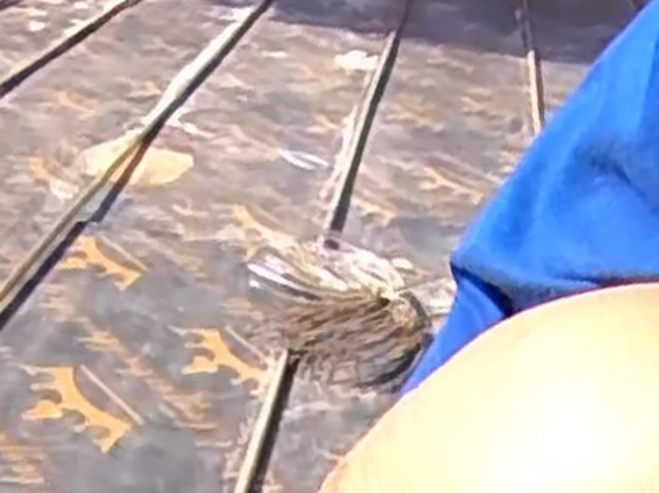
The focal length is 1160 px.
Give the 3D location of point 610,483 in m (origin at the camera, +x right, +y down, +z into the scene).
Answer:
(0.049, 0.042, 0.208)

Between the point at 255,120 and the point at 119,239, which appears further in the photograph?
the point at 255,120

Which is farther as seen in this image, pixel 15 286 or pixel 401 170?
pixel 401 170

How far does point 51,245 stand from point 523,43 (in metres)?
1.439

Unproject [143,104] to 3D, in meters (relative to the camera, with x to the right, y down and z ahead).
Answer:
(-0.320, -0.245, 1.987)

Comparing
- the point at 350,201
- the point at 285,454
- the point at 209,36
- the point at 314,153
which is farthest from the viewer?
the point at 209,36

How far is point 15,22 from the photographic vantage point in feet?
7.769

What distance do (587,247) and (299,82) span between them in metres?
1.930

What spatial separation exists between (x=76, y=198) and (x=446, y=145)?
627 millimetres

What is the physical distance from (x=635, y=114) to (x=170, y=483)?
802 mm

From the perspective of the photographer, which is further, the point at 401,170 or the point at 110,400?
the point at 401,170

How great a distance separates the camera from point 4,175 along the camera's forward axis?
5.336 ft

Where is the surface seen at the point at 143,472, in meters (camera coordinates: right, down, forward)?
(-0.164, 0.200, 1.020)

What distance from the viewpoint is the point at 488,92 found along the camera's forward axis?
2262 millimetres

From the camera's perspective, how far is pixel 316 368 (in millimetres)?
1195

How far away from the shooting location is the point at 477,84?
7.585 feet

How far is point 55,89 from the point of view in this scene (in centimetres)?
200.0

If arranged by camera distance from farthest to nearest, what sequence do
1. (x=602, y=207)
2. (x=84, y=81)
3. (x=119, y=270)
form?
(x=84, y=81), (x=119, y=270), (x=602, y=207)

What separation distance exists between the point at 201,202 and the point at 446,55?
1030 millimetres

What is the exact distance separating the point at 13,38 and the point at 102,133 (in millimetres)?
538

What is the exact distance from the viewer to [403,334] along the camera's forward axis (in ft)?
4.050

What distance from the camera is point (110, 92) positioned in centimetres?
201.4

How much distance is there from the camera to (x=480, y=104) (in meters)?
2.167
